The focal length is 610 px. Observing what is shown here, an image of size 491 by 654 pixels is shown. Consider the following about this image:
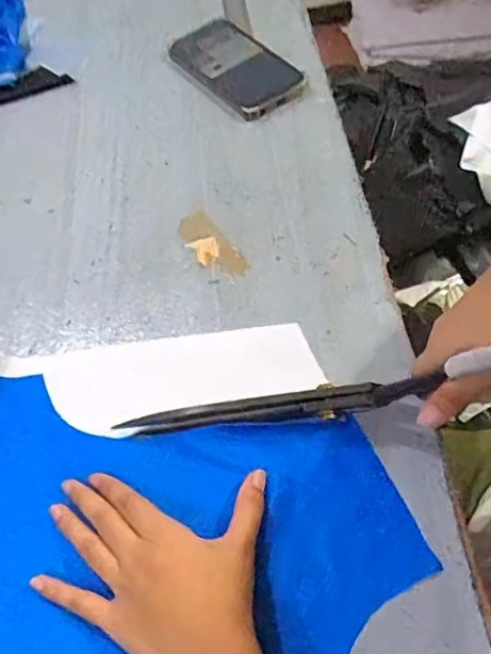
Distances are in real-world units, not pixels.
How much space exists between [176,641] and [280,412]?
0.16 meters

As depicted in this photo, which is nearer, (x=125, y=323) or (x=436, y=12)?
(x=125, y=323)

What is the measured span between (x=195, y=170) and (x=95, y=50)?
0.26 metres

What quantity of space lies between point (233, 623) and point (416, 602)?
11.0cm

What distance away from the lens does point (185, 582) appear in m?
0.33

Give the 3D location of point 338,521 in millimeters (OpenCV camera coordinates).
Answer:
(59, 123, 374)

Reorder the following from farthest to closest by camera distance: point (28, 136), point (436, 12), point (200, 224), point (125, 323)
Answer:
1. point (436, 12)
2. point (28, 136)
3. point (200, 224)
4. point (125, 323)

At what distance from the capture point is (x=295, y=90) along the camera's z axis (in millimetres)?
650

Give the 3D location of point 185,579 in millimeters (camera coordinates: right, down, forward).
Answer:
(-33, 141, 331)

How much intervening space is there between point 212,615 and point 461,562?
0.15 metres

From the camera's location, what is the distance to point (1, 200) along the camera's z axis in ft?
2.02

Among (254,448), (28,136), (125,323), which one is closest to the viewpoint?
(254,448)

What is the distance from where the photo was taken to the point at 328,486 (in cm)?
38.6

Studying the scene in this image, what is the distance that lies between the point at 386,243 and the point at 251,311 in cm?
64.1

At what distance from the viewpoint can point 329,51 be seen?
190.5cm

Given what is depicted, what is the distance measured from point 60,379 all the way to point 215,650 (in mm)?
247

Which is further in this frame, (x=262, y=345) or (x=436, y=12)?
(x=436, y=12)

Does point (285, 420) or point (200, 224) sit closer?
point (285, 420)

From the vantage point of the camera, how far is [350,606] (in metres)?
0.34

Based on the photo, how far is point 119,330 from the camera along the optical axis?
0.50 metres

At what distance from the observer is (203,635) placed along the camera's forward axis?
30.4cm

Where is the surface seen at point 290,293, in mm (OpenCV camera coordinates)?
(37, -27, 495)

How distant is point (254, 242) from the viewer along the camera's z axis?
1.762 ft
